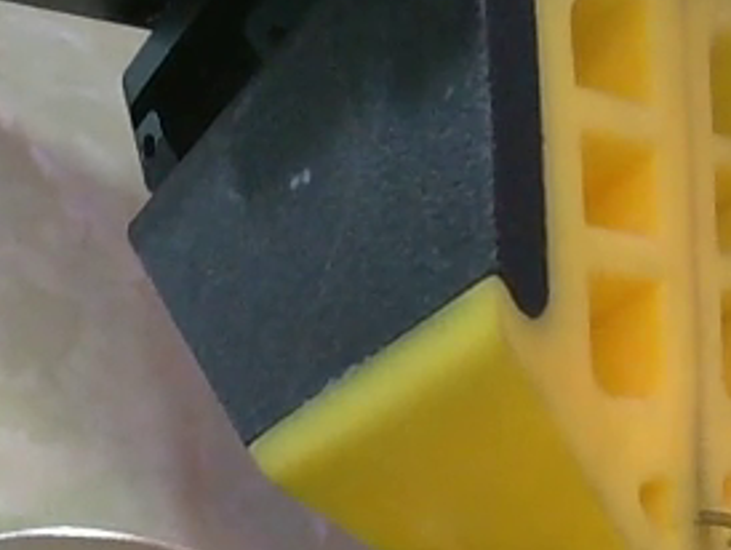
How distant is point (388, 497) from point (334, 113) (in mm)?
33

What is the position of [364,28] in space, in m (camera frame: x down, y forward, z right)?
(-0.020, 0.089, 0.000)

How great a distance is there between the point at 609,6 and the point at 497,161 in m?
0.023

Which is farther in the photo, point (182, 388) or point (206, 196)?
point (182, 388)

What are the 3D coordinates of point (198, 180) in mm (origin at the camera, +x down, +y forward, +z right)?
(-9, 106, -17)

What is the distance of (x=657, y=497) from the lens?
88 millimetres

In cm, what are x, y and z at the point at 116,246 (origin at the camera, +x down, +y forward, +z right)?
(-0.9, 35.2, -8.5)

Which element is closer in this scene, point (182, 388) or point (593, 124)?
point (593, 124)

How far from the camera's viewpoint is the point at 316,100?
9.3cm

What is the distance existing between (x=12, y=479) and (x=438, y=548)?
0.700ft

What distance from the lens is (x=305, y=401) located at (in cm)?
9.1

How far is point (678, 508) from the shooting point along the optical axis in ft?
0.291

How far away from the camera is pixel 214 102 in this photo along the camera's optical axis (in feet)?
0.404

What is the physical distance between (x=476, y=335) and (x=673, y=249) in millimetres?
24

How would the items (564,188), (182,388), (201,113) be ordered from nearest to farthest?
(564,188), (201,113), (182,388)

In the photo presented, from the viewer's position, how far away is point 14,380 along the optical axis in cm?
29.7

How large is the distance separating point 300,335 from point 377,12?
0.090ft

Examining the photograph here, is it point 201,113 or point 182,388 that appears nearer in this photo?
point 201,113

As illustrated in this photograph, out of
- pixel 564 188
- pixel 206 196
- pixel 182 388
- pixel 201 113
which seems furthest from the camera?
pixel 182 388

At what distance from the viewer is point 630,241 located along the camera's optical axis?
0.288ft

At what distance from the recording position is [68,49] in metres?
0.404

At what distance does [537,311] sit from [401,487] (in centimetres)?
2.1

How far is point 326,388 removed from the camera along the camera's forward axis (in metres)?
0.089
